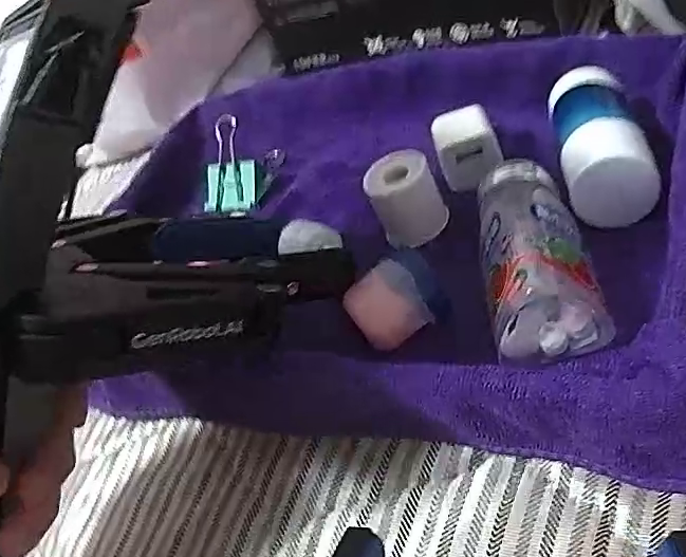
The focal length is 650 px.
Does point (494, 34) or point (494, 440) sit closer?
point (494, 440)

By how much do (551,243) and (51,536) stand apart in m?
0.260

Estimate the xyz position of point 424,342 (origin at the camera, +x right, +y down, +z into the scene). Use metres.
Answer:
(0.031, 0.024, 0.242)

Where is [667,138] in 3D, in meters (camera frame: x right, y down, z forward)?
(0.136, -0.065, 0.252)

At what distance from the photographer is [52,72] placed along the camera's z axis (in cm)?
15.2

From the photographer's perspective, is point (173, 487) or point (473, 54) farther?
point (473, 54)

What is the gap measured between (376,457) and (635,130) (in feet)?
0.521

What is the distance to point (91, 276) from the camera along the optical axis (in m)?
0.185

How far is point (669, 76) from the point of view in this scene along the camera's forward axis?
0.841ft

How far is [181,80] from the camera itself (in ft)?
1.530

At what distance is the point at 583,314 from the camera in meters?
0.193

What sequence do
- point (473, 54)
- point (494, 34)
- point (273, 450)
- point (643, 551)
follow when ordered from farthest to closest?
point (494, 34), point (473, 54), point (273, 450), point (643, 551)

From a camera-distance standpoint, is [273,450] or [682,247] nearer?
[682,247]

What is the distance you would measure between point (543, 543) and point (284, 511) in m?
0.096

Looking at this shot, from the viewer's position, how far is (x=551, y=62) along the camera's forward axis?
0.995ft

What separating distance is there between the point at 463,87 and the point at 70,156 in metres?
0.230

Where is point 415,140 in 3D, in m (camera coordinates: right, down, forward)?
(0.037, -0.075, 0.346)

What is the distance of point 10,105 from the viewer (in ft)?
0.482

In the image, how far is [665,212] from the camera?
9.23 inches

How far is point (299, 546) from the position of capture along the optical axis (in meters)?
0.211

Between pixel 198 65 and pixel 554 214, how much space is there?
335 mm

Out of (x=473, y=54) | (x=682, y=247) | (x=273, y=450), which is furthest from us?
(x=473, y=54)

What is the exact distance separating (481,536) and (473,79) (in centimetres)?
23.8
